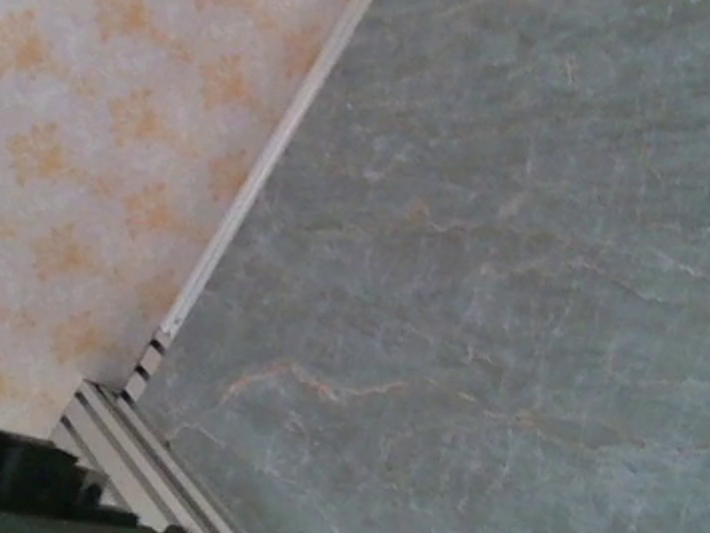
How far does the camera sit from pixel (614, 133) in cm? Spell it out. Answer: Fifty-one centimetres.
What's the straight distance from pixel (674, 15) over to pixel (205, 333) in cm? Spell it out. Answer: Forty-three centimetres.
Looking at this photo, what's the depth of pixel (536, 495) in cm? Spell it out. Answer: Forty-six centimetres.
